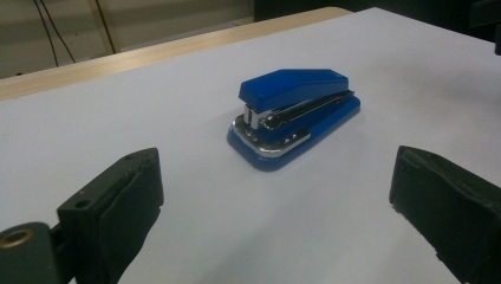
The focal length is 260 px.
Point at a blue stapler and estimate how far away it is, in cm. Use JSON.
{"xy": [290, 99], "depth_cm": 18.8}
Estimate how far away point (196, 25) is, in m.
1.46
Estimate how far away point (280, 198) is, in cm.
18.0
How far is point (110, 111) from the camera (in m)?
0.24
